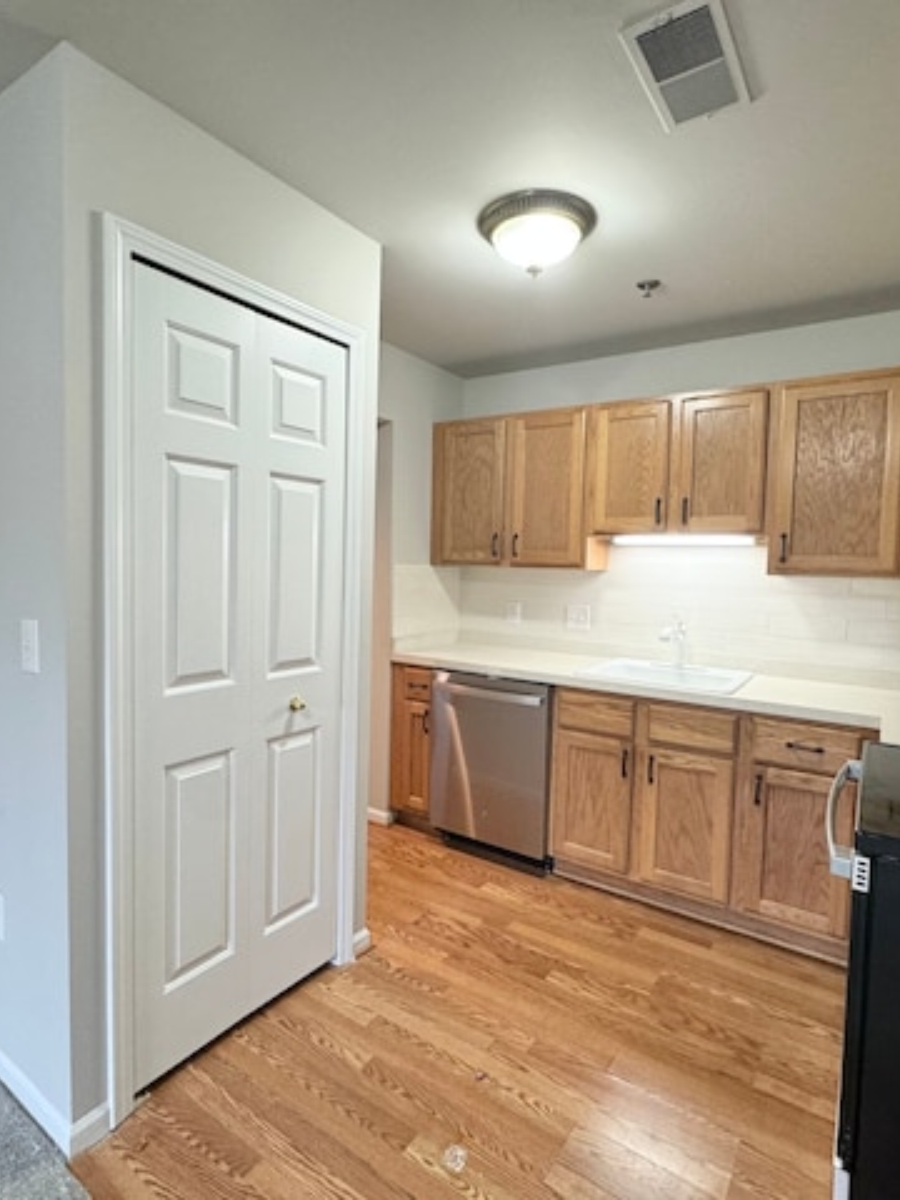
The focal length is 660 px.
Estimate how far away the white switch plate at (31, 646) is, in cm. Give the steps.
Endpoints: (29, 618), (31, 673)
True size ~ 13.1 cm
Apparent size = sqrt((31 - 29)**2 + (673 - 618)**2) = 55 px
Depth = focal length * true size / apparent size = 660 * 13.1 / 55 = 157.2 cm
